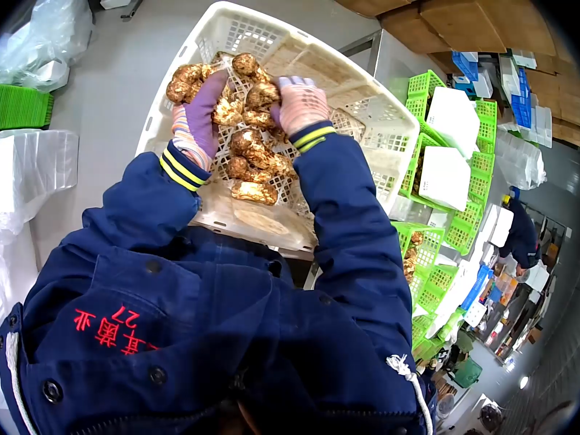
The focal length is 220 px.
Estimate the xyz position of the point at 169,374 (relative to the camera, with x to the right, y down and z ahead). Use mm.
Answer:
(-71, 92, 93)

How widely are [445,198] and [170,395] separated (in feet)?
2.783

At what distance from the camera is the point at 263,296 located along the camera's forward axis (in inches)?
7.36

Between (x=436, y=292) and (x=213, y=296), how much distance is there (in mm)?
907

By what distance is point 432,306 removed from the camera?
74.9 centimetres

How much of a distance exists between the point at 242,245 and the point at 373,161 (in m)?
0.363

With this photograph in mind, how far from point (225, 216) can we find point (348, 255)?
19.3 centimetres

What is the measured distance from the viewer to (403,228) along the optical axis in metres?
0.542

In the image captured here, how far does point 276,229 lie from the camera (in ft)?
1.313

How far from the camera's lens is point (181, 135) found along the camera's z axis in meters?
0.229

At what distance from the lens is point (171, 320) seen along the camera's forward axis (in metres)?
0.155

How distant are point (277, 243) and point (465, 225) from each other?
2.460ft

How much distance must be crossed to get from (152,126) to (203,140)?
100 millimetres

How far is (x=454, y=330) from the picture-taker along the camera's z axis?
1.425m

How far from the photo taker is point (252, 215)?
0.418m

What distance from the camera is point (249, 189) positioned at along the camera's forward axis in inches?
17.77

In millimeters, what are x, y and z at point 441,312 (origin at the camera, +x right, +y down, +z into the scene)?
(1193, 710, 1323)

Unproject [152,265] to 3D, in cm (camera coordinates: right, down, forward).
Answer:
(-12.0, 4.0, 16.4)
